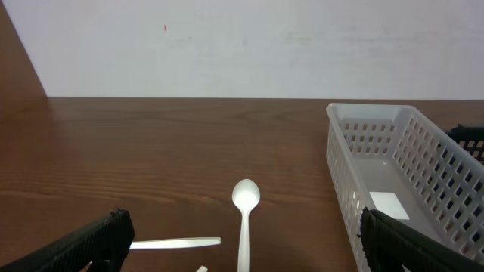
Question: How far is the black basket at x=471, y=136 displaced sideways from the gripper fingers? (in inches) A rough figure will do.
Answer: Right by 11 inches

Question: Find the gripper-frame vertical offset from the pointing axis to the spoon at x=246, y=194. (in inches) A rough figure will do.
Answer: Down by 5 inches

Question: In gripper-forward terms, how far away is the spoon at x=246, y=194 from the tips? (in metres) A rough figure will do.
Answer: 0.18 metres

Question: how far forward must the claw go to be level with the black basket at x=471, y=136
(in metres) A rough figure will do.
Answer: 0.21 metres

